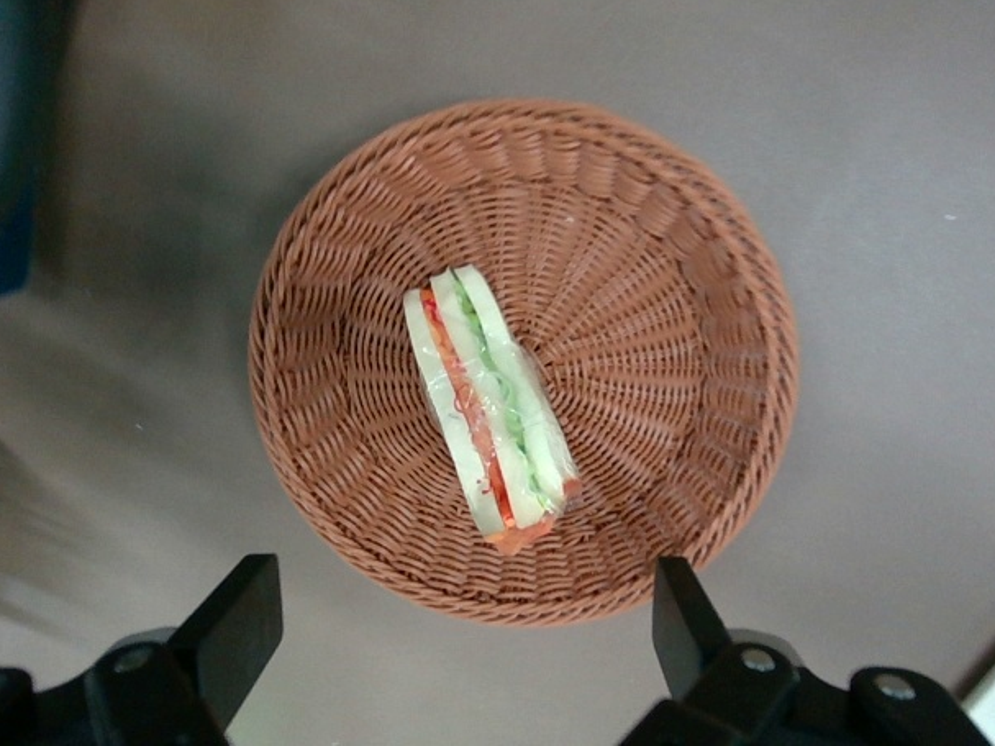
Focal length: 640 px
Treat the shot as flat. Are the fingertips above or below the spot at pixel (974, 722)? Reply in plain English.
The fingertips appear above the spot at pixel (974, 722) in the shot.

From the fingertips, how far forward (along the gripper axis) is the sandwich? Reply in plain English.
Ignoring sideways offset, the sandwich is ahead of the fingertips along the approach axis by 5.7 in.

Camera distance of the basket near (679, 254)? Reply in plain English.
Measured from the camera, the basket is 13.8 in away.

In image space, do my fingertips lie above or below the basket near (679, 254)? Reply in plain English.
In the image, the fingertips are below the basket near (679, 254).

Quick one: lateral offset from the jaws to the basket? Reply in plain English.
Laterally, the basket lies away from the gripper tips by 4.0 in right.

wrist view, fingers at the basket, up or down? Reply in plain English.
To face the basket head-on, the arm should shift in its camera frame up.

